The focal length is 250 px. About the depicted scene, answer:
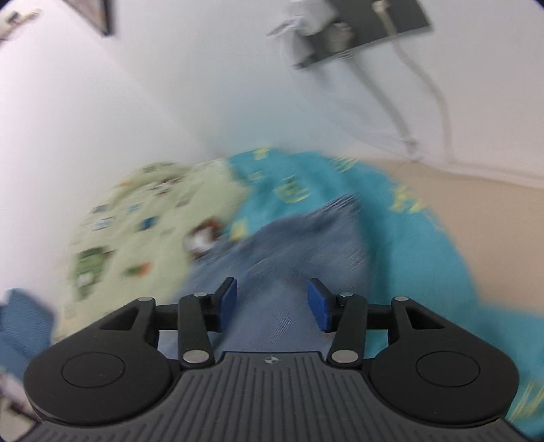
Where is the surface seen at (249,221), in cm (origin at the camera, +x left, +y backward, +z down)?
(4.2, -44.0, -0.2)

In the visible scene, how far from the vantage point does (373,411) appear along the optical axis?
37mm

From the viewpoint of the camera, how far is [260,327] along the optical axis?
8.80 inches

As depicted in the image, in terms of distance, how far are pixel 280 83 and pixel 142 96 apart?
89.6 cm

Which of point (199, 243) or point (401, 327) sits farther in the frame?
point (199, 243)

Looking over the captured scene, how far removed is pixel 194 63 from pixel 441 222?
0.653 m

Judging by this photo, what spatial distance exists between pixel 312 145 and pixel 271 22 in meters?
0.306

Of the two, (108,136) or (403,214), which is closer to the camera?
(403,214)

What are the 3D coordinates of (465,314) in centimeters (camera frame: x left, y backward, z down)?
(-15.0, -14.6, 7.2)

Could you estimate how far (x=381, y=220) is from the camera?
26.9 cm

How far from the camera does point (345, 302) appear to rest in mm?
94

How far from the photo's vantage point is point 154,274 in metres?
0.525

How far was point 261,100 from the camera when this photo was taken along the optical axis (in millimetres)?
534

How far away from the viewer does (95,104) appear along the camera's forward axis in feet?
2.853

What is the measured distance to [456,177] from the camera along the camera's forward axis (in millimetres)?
251

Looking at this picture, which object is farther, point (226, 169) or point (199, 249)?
point (226, 169)

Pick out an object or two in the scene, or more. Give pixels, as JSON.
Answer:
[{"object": "cable", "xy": [394, 114]}, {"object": "jeans", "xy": [306, 245]}]

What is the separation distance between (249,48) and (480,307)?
514mm
